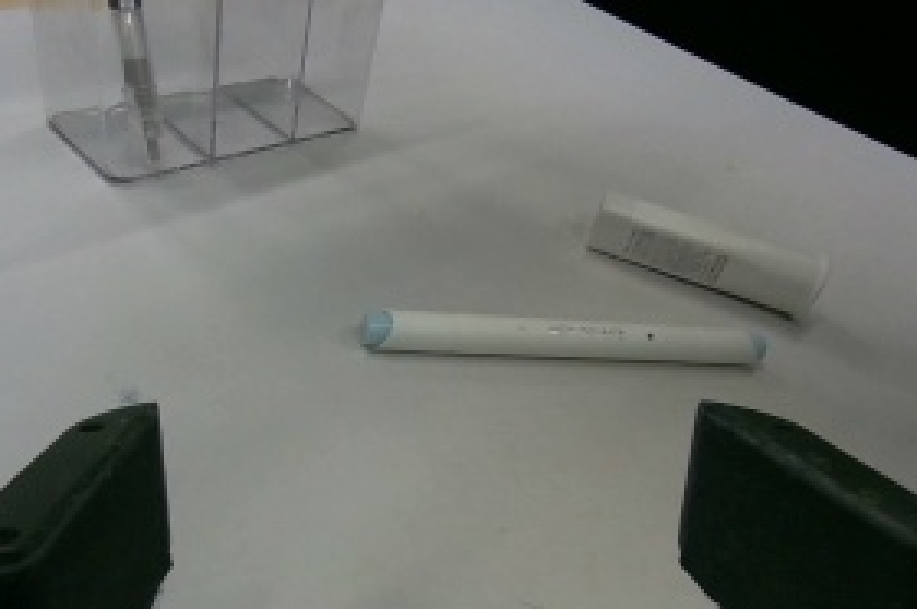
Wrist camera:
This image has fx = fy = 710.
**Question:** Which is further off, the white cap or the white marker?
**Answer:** the white cap

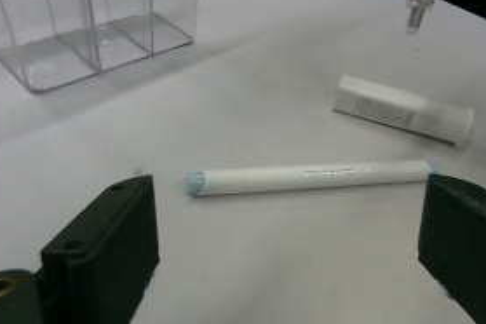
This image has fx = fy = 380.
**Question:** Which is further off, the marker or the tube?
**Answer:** the tube

